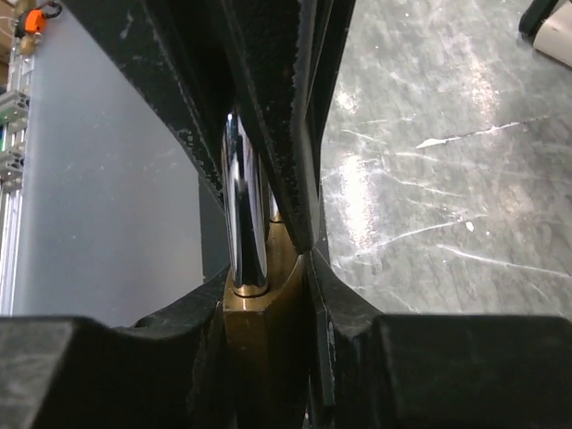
Query: Along the camera's depth axis, how much farther is the marbled table at x=453, y=175 than the brass padlock at x=260, y=346? I need it in millimetres.
Result: 252
Query: Along the camera's depth axis, how much farther is the spot at x=83, y=296 than the spot at x=247, y=377? I need it in millimetres.
Result: 436
Query: Along the camera's depth axis, how much farther is the spot at x=476, y=138 than the chrome shackle at x=244, y=208? I need it in millimetres.
Result: 252
Query: depth from camera for the spot at x=206, y=335
I need it in millimetres.
Result: 66
